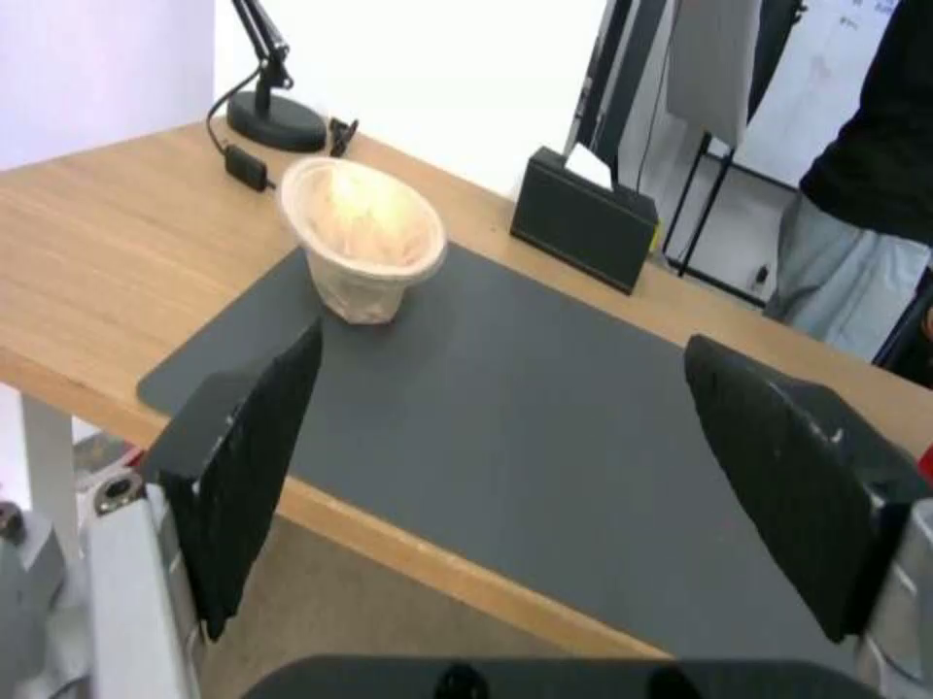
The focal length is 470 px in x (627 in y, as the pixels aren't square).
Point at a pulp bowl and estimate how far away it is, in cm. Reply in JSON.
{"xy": [363, 236], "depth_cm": 48.6}
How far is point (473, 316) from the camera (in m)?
0.497
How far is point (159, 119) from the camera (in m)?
0.816
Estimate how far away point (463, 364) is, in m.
0.433
